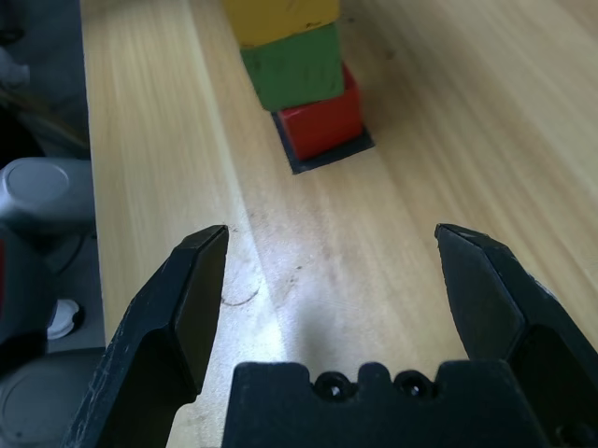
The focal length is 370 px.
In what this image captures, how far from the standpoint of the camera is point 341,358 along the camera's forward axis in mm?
165

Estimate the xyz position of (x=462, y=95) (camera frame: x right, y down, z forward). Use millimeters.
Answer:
(96, -73, 208)

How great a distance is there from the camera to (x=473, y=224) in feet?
0.58

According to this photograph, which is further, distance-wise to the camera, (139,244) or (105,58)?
(105,58)

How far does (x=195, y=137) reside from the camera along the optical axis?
23.2 cm

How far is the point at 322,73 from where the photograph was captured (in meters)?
0.16

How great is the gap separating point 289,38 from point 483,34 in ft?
0.49

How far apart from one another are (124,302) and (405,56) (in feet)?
0.72

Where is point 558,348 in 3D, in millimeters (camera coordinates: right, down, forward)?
(53, 25, 73)

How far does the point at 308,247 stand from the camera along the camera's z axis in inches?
7.43

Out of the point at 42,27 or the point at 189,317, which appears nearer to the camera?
the point at 189,317

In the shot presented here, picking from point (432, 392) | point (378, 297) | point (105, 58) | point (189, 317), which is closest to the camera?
point (432, 392)

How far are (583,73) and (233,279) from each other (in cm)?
21.9

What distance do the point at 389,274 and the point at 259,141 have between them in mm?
109

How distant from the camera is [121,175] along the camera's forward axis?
230mm

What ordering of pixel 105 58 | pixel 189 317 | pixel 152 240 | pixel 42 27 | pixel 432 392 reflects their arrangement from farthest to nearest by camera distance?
pixel 42 27, pixel 105 58, pixel 152 240, pixel 189 317, pixel 432 392

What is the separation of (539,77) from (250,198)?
175mm

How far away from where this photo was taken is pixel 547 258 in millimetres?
165

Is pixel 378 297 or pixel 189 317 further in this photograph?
pixel 378 297

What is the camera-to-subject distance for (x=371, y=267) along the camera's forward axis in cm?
17.8

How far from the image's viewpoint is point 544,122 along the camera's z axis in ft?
0.63

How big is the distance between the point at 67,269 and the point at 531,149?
1.23 meters

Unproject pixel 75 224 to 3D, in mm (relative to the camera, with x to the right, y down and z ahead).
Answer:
(-251, 2, 418)
